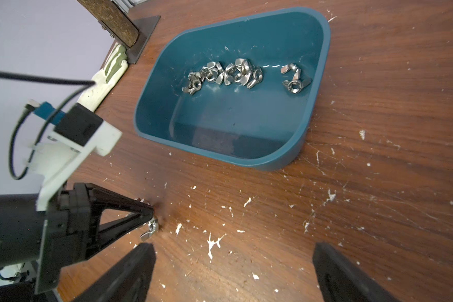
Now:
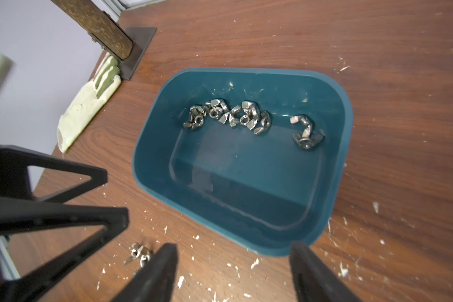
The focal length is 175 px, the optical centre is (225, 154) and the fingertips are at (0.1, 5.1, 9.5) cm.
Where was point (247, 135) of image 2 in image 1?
[241, 90]
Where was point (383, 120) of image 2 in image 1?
[369, 57]
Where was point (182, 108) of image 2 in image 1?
[181, 76]
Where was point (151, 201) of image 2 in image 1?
[152, 162]
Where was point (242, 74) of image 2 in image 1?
[232, 26]
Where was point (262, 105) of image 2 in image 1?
[255, 62]
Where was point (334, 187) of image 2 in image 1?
[310, 104]
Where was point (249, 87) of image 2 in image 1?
[243, 47]
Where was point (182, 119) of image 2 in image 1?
[181, 86]
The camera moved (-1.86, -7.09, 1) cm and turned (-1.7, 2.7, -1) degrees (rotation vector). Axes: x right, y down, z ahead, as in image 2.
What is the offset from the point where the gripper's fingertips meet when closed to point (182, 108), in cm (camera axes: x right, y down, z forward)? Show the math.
Match in image 1: (181, 76)
Lens distortion: small
Corrected for the turn = (181, 76) rotated by (1.7, -2.7, 1) degrees = (173, 68)
Shift in y = 68 - 108 = -40 px
Pixels from centre = 68 - 154 = -86 px
Depth = (focal length * move down - pixels from centre * move ahead) / shift = (175 * (-7.09) - (-86) * 1) / (-40) = (-1240.75 - (-86)) / (-40) = -1154.75 / (-40) = 28.9 cm
Right of the camera: about -7.1 cm
Down from the camera: about -7.0 cm
Offset = (right, down, depth) - fingertips = (-7.1, -7.0, 28.9) - (0.1, 5.1, 9.5) = (-7.2, -12.1, 19.4) cm
Between the fingers? no
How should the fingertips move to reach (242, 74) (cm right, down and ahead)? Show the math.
Match in image 1: (232, 26)
Lens distortion: small
Corrected for the turn = (232, 26) rotated by (1.7, -2.7, 1) degrees = (226, 18)
Shift in y = 18 - 74 = -56 px
Pixels from centre = 18 - 154 = -136 px
Depth = (focal length * move down - pixels from centre * move ahead) / shift = (175 * (-7.09) - (-136) * 1) / (-56) = (-1240.75 - (-136)) / (-56) = -1104.75 / (-56) = 19.7 cm
Right of the camera: about 1.9 cm
Down from the camera: about -8.3 cm
Offset = (right, down, depth) - fingertips = (1.9, -8.3, 19.7) - (0.1, 5.1, 9.5) = (1.8, -13.4, 10.2) cm
Between the fingers? no
